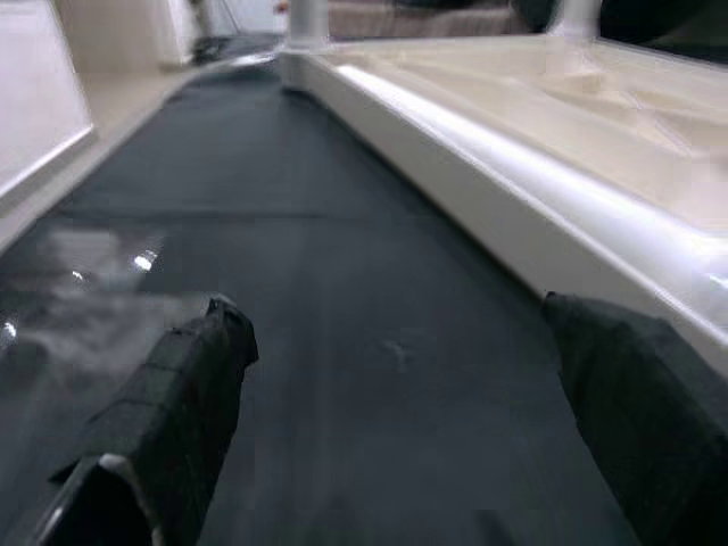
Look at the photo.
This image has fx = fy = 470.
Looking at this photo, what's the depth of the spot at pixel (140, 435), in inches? 2.4 inches
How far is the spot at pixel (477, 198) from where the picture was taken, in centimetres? 22.3 centimetres
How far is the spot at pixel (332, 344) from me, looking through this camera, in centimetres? 17.9 centimetres
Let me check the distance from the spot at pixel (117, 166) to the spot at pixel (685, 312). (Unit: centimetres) 32.1 centimetres
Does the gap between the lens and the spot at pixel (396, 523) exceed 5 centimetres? Yes
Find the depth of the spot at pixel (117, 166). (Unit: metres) 0.307 metres
